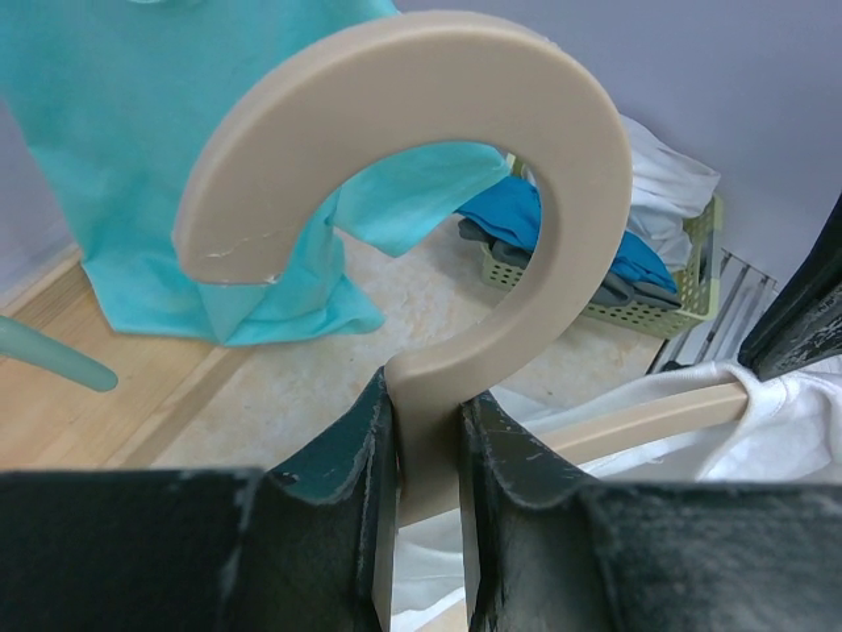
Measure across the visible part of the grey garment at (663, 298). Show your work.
Actual size ~ 5.6 cm
Edge pixels: (634, 289), (681, 304)
Size in pixels = sqrt((681 - 634)**2 + (304 - 289)**2) = 49 px
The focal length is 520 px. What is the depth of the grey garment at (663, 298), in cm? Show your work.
Depth = focal length * actual size / size in pixels = 520 * 5.6 / 49 = 59.4 cm
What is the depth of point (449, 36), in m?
0.074
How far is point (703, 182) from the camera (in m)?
0.677
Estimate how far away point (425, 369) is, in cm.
12.0
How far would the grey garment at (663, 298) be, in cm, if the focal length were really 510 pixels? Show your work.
Depth = focal length * actual size / size in pixels = 510 * 5.6 / 49 = 58.3 cm
